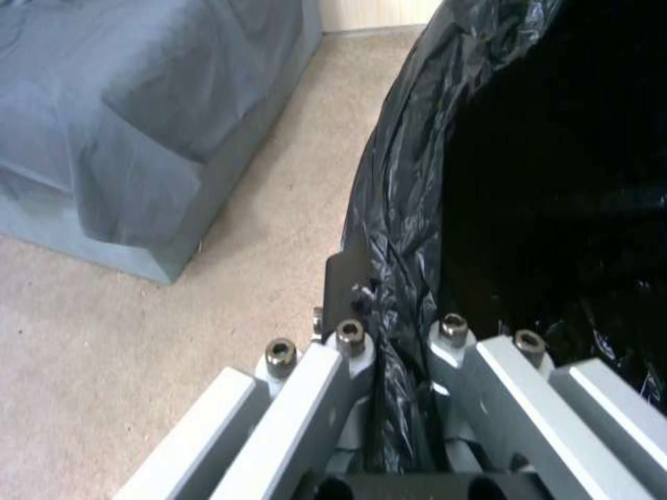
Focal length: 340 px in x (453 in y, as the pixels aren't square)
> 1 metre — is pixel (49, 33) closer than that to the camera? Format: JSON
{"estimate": true}
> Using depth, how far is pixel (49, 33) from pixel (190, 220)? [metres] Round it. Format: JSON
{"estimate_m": 0.40}
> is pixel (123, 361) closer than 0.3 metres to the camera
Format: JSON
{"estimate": false}
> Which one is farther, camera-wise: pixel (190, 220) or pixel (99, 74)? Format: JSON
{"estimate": "pixel (190, 220)"}
